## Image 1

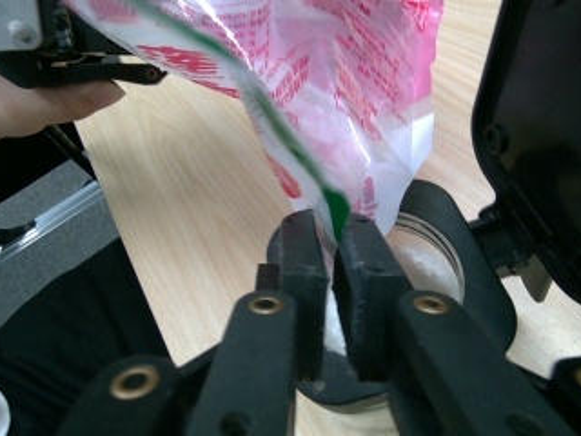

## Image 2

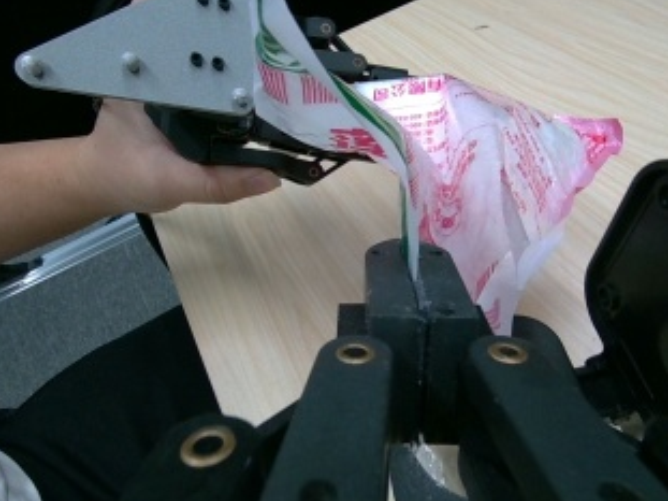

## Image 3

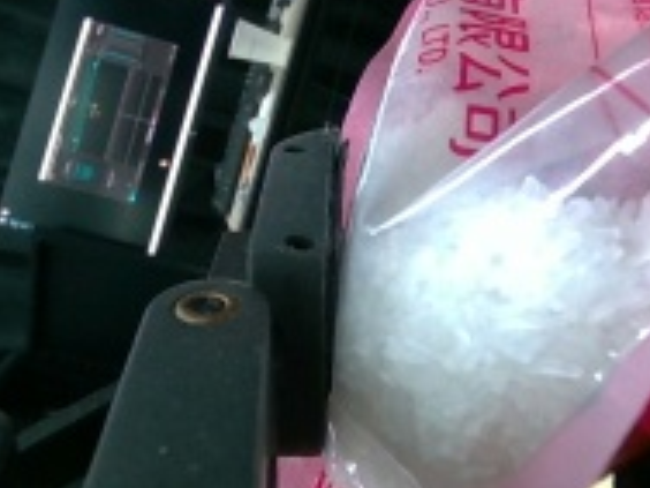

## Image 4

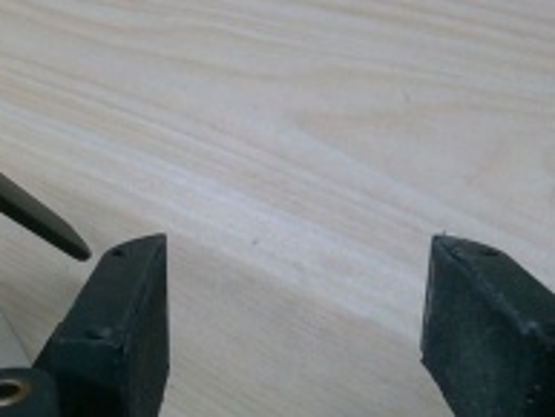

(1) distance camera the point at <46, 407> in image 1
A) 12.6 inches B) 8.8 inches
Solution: A) 12.6 inches
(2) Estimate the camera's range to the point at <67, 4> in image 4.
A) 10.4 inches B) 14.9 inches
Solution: A) 10.4 inches
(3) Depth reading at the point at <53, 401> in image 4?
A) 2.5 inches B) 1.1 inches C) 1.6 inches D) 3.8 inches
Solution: A) 2.5 inches
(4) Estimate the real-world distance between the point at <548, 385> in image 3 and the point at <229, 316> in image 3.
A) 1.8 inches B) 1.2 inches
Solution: B) 1.2 inches
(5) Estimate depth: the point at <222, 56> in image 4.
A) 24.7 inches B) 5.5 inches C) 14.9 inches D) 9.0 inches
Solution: D) 9.0 inches
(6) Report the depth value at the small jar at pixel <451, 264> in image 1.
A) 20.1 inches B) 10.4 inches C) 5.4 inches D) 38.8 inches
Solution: C) 5.4 inches
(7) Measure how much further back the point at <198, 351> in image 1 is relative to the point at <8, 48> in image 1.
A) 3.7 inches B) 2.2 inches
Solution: A) 3.7 inches
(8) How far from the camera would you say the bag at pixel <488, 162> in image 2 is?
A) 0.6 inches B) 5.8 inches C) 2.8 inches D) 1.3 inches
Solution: B) 5.8 inches
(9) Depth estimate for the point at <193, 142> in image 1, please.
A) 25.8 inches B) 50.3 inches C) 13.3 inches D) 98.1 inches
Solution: C) 13.3 inches
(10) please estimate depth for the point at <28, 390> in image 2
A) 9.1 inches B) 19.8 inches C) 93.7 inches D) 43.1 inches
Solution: D) 43.1 inches
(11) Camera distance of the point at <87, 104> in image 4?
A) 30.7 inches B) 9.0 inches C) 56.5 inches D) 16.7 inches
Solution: B) 9.0 inches
